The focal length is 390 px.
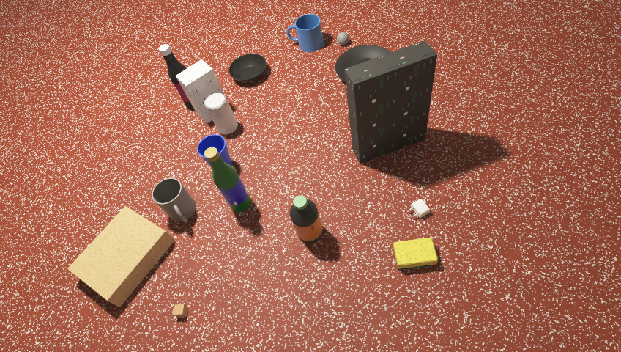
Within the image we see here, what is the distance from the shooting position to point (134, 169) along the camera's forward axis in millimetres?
1203

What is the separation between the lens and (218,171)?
0.922 m

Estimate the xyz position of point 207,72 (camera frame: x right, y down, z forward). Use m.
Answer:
(-0.303, -0.305, 1.147)

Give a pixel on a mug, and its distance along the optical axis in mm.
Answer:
[176, 205], 1000 mm

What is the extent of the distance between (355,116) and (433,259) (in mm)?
374

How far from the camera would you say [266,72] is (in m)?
1.357

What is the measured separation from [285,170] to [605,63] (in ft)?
3.259

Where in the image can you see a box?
(199, 86)

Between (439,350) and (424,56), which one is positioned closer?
(439,350)

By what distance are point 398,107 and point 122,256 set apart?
77.5 cm

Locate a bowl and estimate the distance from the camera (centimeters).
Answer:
(247,67), 138.1 centimeters

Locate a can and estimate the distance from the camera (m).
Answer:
(221,114), 1.146 m

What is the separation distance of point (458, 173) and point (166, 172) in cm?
83.6

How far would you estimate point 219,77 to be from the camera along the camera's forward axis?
138.3 centimetres

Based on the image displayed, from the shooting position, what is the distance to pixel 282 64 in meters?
1.368

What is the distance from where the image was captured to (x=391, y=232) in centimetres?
96.1

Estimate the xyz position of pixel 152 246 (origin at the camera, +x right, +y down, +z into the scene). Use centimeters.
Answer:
(-39.5, 17.7, 97.5)

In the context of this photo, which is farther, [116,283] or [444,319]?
[116,283]

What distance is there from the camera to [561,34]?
48.99 inches

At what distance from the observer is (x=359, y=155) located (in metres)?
1.052

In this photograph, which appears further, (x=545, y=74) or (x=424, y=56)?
(x=545, y=74)
